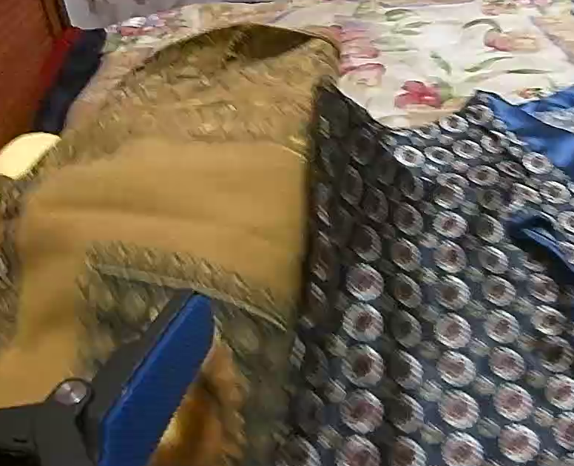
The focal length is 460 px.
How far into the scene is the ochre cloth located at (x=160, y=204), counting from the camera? 169 mm
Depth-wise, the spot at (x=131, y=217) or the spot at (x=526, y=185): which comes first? the spot at (x=131, y=217)
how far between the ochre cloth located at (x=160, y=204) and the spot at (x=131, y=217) 13 mm
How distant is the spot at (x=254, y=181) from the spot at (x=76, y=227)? 74 mm
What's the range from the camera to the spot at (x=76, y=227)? 164 mm
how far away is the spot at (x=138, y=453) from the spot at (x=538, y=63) 1007 mm
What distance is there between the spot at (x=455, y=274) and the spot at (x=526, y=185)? 76 mm
